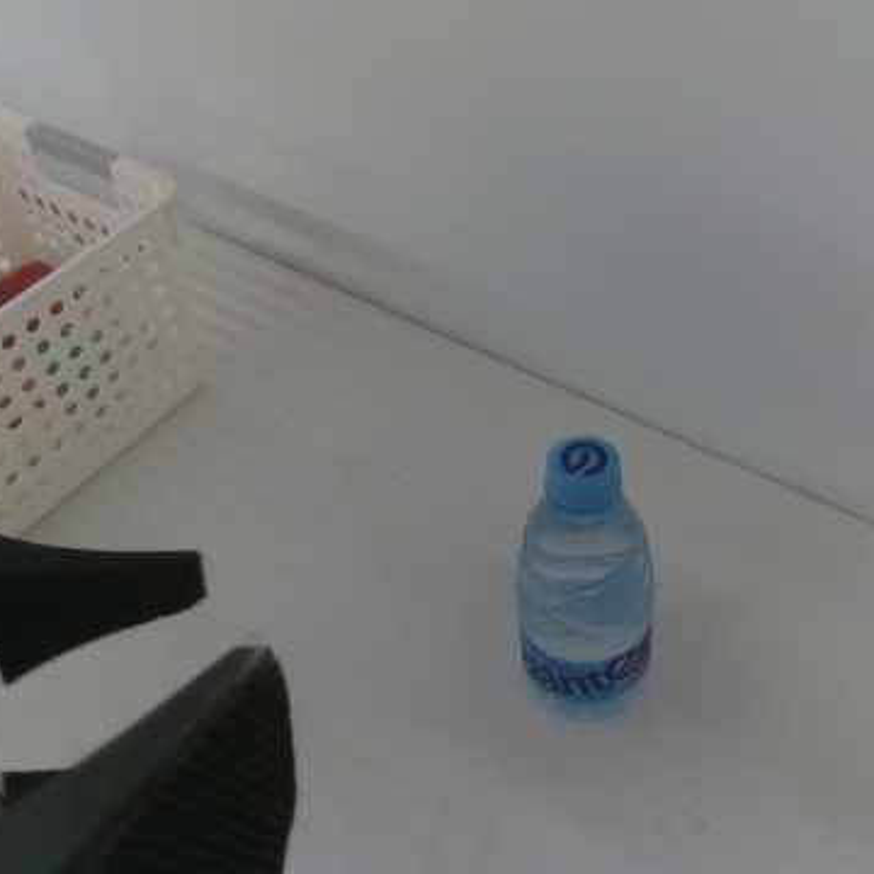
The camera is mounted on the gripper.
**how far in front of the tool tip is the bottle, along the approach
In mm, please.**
314 mm

